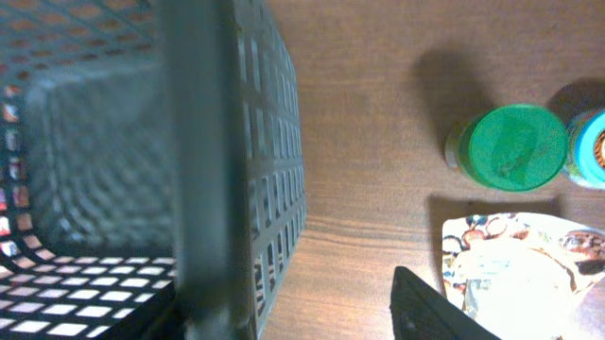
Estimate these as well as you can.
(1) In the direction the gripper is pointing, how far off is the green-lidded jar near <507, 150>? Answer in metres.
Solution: 0.141 m
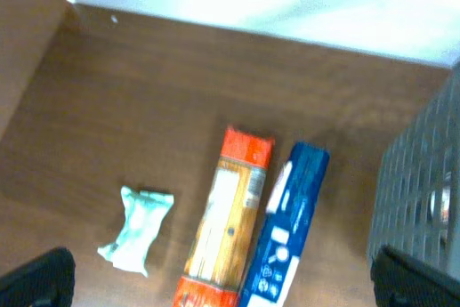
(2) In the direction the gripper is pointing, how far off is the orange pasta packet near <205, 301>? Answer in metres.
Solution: 0.198 m
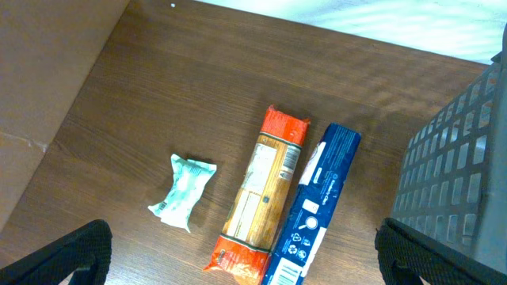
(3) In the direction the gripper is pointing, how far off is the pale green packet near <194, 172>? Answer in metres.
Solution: 0.308 m
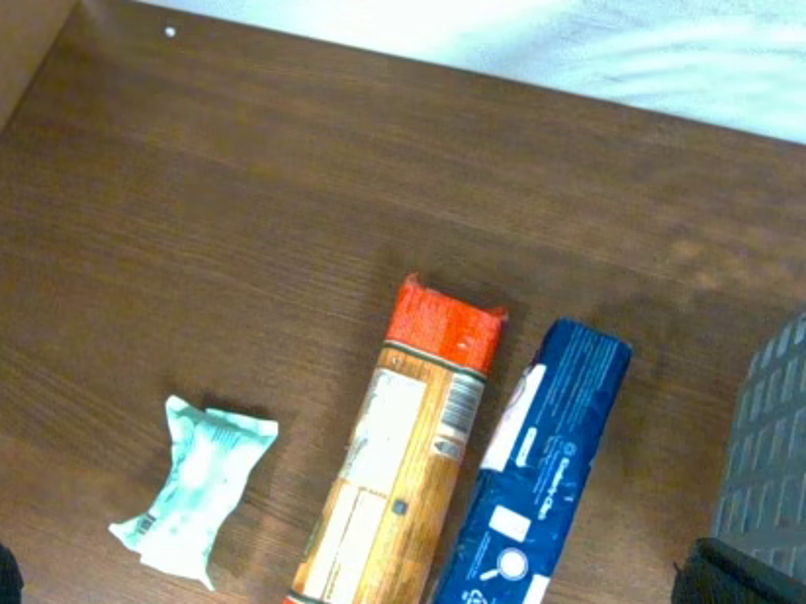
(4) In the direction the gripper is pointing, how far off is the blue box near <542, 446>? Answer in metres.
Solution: 0.255 m
